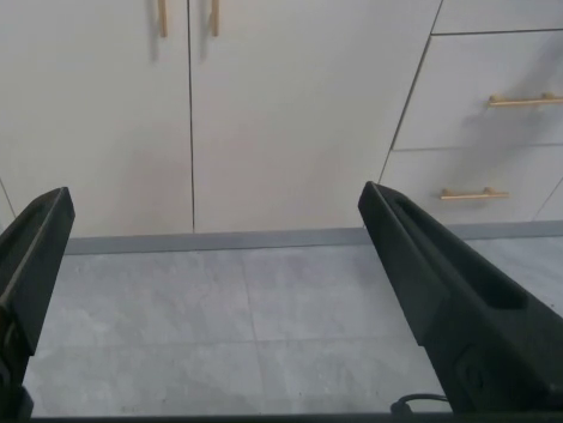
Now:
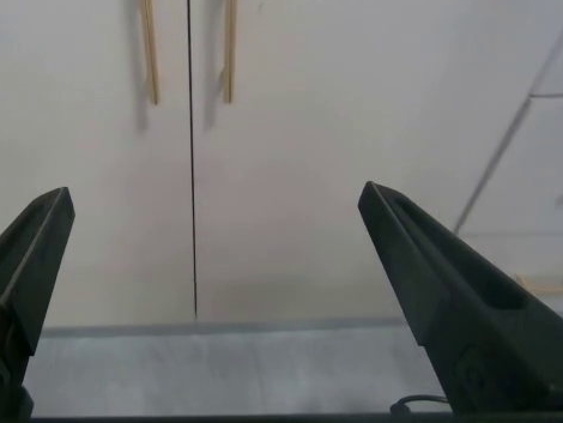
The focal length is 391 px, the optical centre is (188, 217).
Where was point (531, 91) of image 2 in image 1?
[431, 31]
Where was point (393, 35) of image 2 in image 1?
out of view
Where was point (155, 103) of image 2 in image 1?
[163, 36]
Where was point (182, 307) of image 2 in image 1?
[183, 217]
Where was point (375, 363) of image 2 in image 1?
[340, 271]
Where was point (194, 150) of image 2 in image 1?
[191, 75]
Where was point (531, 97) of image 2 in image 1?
[431, 35]
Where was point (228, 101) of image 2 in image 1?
[215, 34]
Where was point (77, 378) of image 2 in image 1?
[98, 280]
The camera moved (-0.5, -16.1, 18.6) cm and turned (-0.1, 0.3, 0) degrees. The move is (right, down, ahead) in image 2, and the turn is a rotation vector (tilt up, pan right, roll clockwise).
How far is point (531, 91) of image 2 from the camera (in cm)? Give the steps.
Match in image 1: (431, 31)
Lens distortion: too large to triangulate
Depth: about 45.2 cm
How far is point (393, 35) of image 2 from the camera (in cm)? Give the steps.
Match in image 1: out of view, so can't triangulate
Depth: about 40.1 cm
